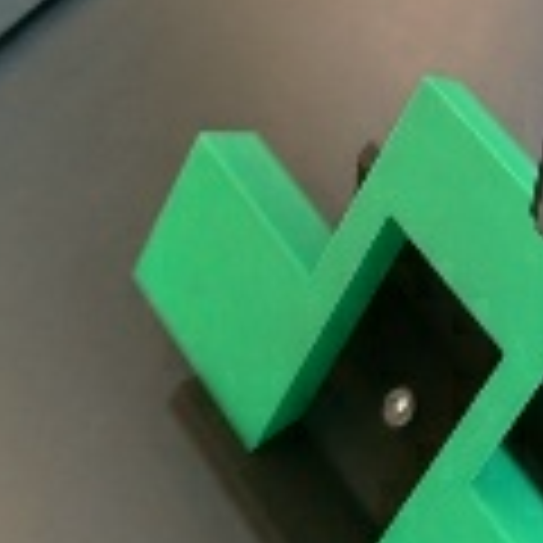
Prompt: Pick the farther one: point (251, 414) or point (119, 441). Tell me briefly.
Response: point (119, 441)

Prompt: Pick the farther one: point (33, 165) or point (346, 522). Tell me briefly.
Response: point (33, 165)

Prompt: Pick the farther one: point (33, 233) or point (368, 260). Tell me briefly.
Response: point (33, 233)

